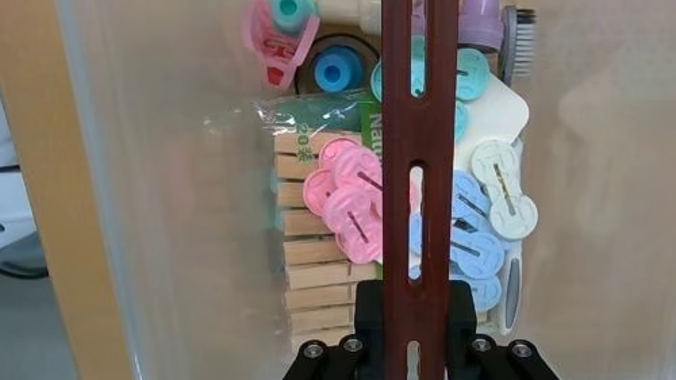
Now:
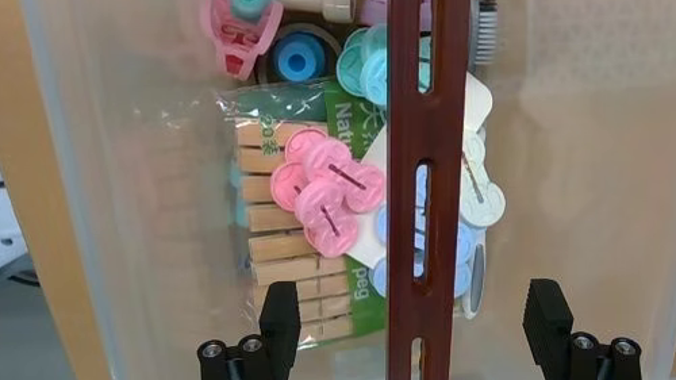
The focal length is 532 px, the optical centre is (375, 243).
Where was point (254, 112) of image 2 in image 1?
[291, 121]
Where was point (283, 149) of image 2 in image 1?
[317, 156]
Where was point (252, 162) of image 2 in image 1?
[287, 169]
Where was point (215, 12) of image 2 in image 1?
[257, 27]
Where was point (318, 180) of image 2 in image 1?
[345, 187]
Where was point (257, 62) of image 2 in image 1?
[297, 74]
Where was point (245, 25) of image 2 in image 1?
[286, 38]
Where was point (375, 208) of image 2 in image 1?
hidden
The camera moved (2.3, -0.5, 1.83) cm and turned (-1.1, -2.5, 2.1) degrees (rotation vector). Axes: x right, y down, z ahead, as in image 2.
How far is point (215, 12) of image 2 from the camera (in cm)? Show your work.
Match in image 1: (257, 27)
Lens distortion: small
With the camera's turn undone = (257, 27) rotated by (1.1, 2.5, -2.1) degrees = (272, 21)
Shift in x = 272 − 215 = 57 px
Pixels from centre = 272 − 375 = -103 px
Depth = (focal length × move right − pixels from centre × move ahead) / shift = (532 × 2.3 − (-103) × 1.83) / 57 = (1223.6 − (-188.49)) / 57 = 1412.09 / 57 = 24.8 cm
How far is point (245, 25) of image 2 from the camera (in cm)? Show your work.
Match in image 1: (286, 38)
Lens distortion: small
With the camera's turn undone = (286, 38) rotated by (1.1, 2.5, -2.1) degrees = (301, 31)
Shift in x = 301 − 245 = 56 px
Pixels from centre = 301 − 375 = -74 px
Depth = (focal length × move right − pixels from centre × move ahead) / shift = (532 × 2.3 − (-74) × 1.83) / 56 = (1223.6 − (-135.42)) / 56 = 1359.02 / 56 = 24.3 cm
